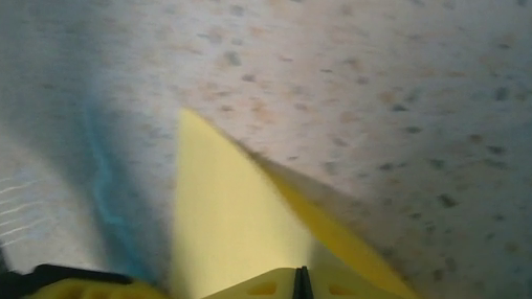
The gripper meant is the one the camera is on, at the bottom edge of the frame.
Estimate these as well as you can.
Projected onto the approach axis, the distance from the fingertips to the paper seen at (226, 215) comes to 0.04 meters.
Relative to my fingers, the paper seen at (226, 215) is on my left.
